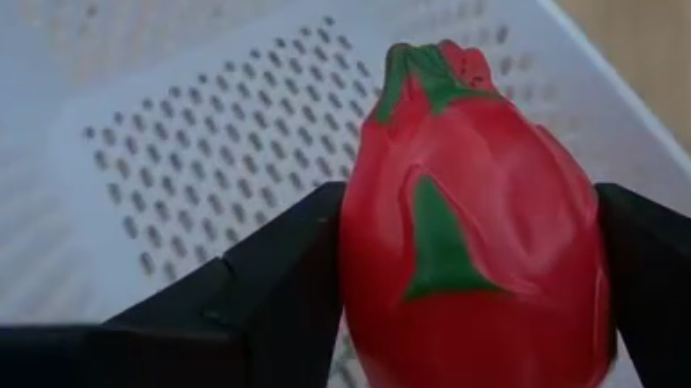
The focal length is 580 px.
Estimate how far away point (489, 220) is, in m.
0.084
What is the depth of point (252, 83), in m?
0.222
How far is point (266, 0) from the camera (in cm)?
23.1
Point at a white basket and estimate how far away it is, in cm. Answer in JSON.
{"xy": [36, 2], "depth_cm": 18.3}
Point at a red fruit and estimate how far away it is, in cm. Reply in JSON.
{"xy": [472, 255], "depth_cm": 8.2}
